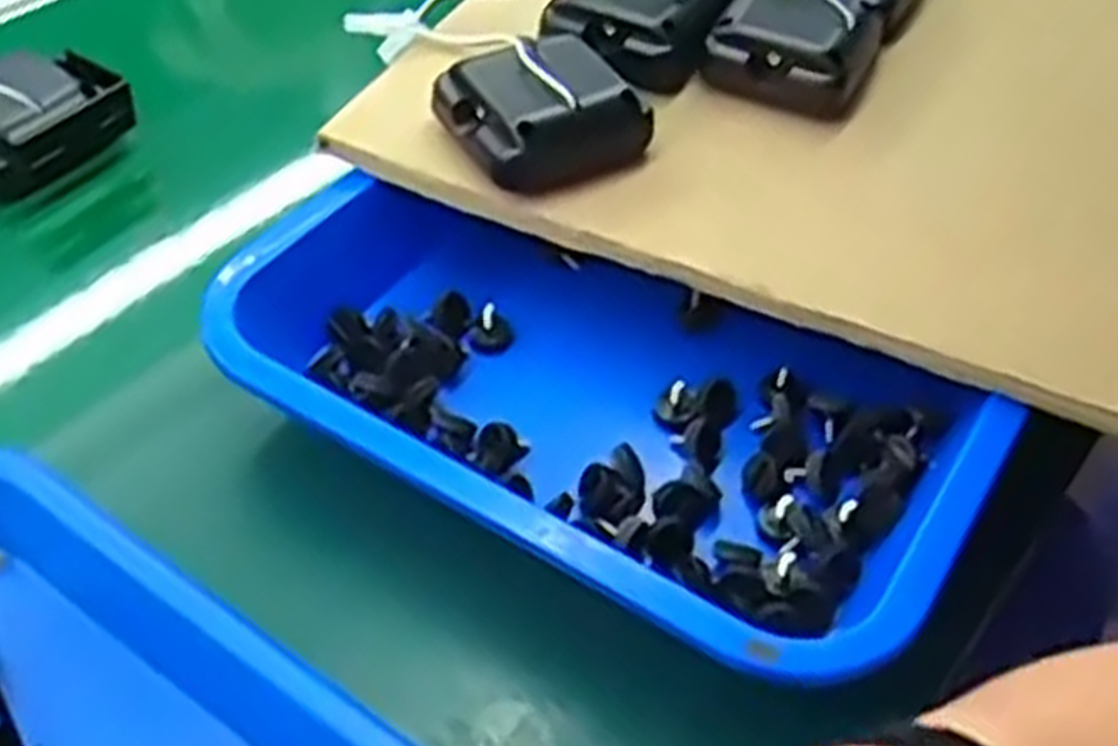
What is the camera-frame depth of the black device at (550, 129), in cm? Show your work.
Edge pixels: (455, 140), (630, 86)
True span across the view ≈ 7.2 cm
Span in pixels = √((630 - 455)² + (140 - 86)²) = 183 px
Focal length ≈ 1290 px
Depth = focal length × true span / span in pixels = 1290 × 7.2 / 183 = 50.8 cm
